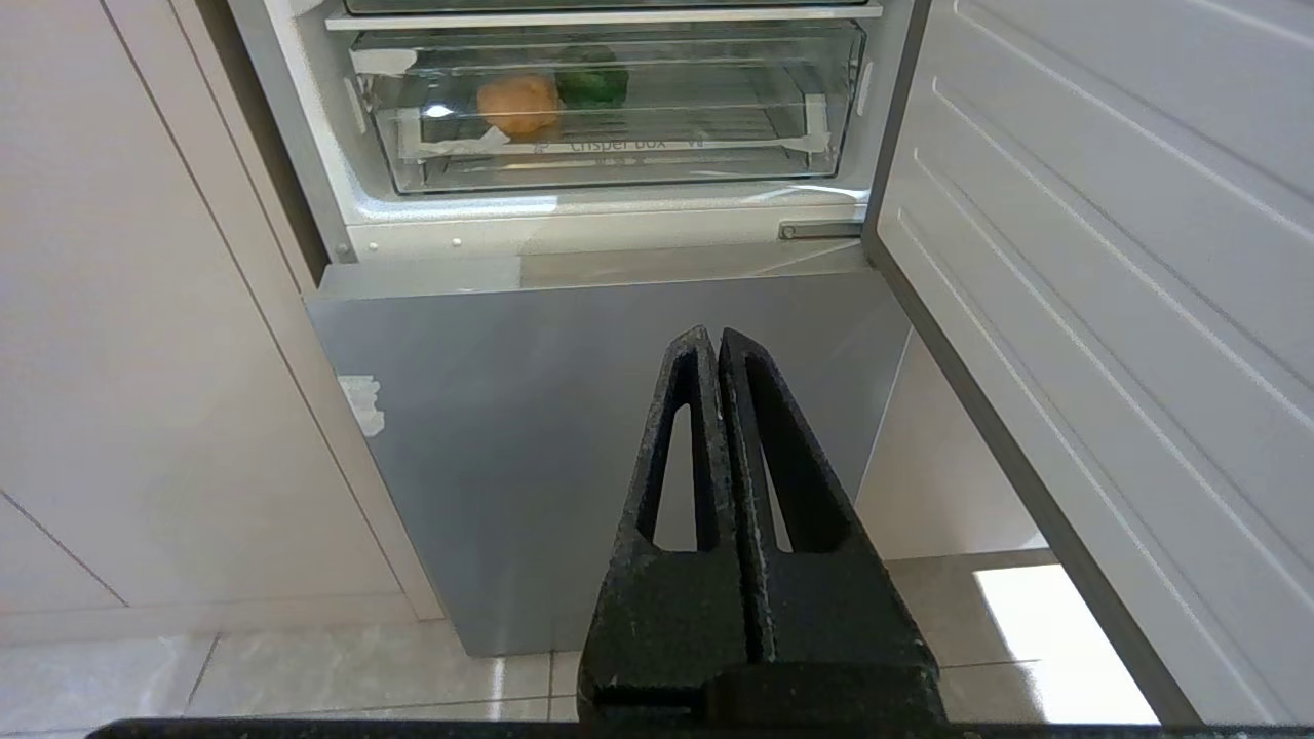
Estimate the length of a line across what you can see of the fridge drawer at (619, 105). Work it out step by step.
Physical size ≈ 46.2 cm
Opposite edges: (369, 113), (853, 99)
Size in pixels = √((853 − 369)² + (113 − 99)²) = 484 px
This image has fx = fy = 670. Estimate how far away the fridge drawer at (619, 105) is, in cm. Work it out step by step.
Distance from the camera = focal length × physical size / size in pixels = 670 × 46.2 / 484 = 64.0 cm
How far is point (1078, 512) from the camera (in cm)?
37.9
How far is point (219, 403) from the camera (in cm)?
82.0
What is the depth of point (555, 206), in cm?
66.9
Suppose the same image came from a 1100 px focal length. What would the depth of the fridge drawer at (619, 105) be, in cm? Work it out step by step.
Distance from the camera = focal length × physical size / size in pixels = 1100 × 46.2 / 484 = 105.0 cm
